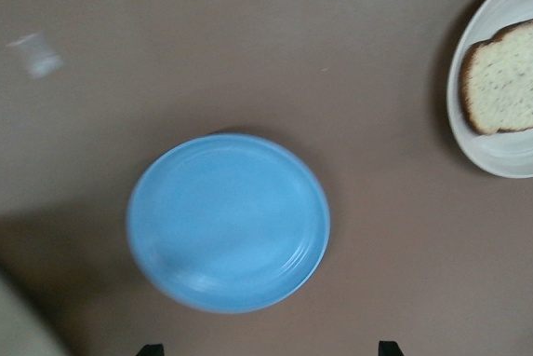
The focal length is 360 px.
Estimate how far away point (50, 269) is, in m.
0.39
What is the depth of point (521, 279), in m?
0.47
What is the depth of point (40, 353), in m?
0.38
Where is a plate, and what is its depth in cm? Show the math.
Position in the image: (229, 212)
Opposite edges: (127, 223), (328, 223)
Span in the image = 328 - 127 = 201 px
True span ≈ 20.1 cm
Distance = focal length * true span / span in the image = 360 * 20.1 / 201 = 36.0 cm
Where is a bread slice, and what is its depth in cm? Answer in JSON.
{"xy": [526, 77], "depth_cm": 34.3}
